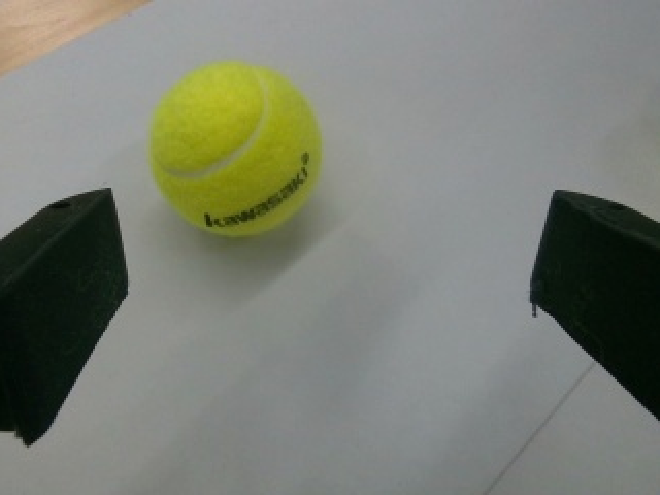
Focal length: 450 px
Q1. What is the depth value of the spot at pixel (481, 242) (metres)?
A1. 0.200 metres.

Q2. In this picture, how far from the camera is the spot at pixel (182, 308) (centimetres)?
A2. 17.7 centimetres.

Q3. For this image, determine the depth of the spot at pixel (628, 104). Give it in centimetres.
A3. 24.5 centimetres.

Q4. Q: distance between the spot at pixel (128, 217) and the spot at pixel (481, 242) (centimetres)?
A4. 15.7 centimetres.

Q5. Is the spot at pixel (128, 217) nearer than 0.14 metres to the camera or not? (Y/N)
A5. N.

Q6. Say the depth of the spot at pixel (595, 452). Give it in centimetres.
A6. 16.3 centimetres.

